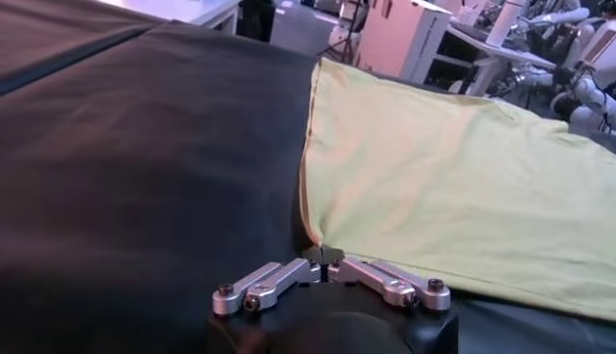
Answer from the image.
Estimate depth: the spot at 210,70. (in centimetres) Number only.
45.1

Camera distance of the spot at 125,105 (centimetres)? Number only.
32.8

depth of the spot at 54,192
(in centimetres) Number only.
21.8

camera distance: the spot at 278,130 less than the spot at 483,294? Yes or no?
No

